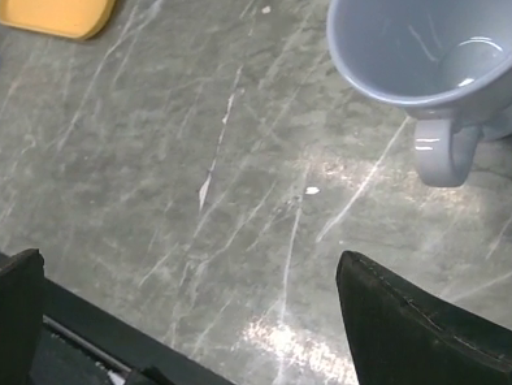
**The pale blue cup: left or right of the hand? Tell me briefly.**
Right, I think.

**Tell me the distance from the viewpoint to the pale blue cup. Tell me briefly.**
It's roughly 24.4cm from the lens.

